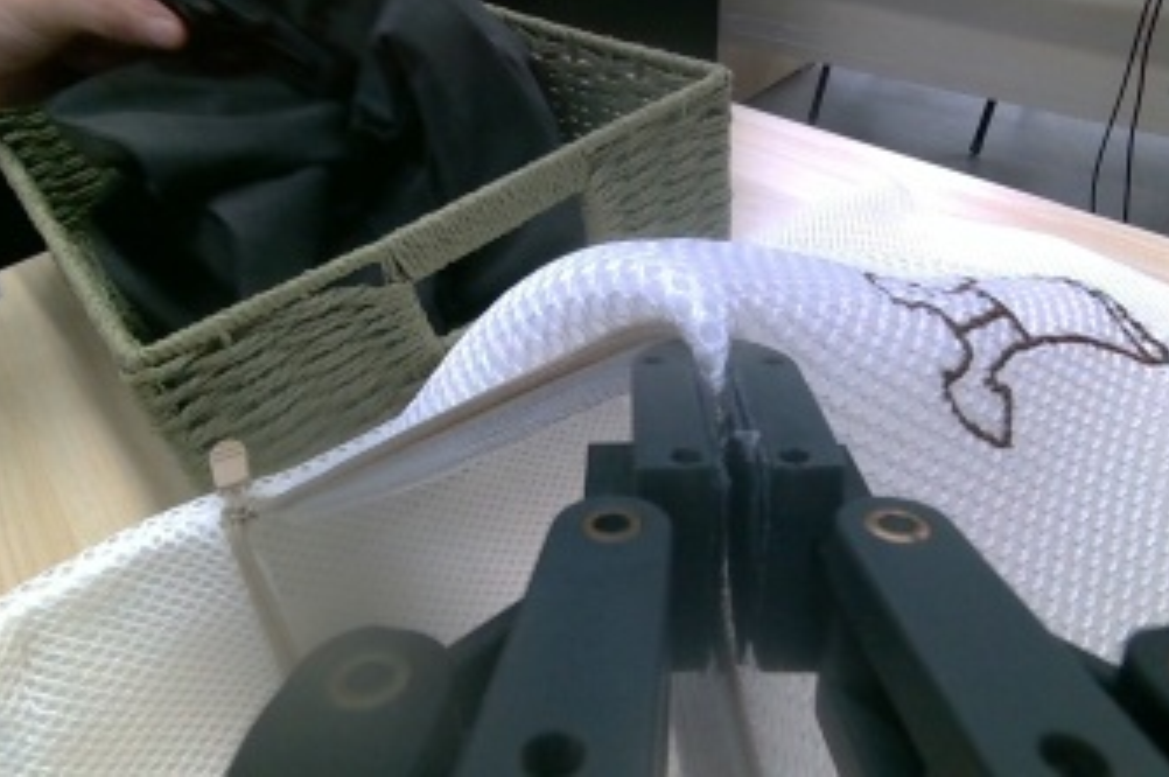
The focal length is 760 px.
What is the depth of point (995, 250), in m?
0.40
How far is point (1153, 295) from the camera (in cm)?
35.3
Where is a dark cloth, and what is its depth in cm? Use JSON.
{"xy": [278, 173], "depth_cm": 32.5}
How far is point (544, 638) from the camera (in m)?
0.06
